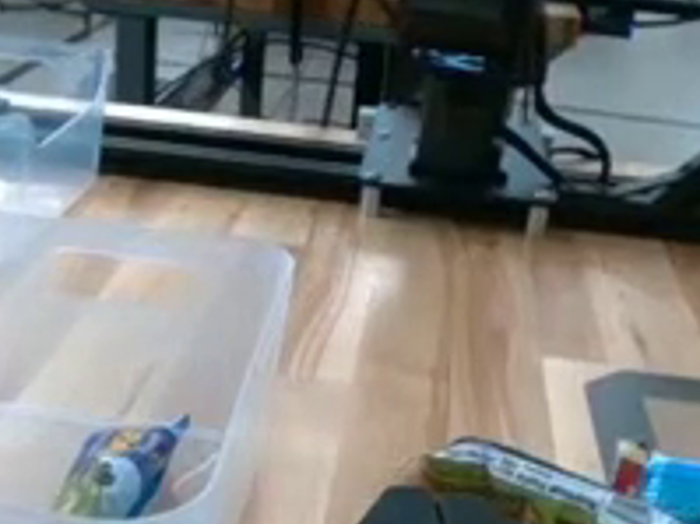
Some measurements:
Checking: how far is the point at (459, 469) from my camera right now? 40.7cm
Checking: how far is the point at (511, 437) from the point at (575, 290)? 18.9cm
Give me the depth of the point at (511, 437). 48.0cm
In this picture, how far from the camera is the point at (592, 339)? 58.6cm
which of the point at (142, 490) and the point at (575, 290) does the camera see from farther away the point at (575, 290)
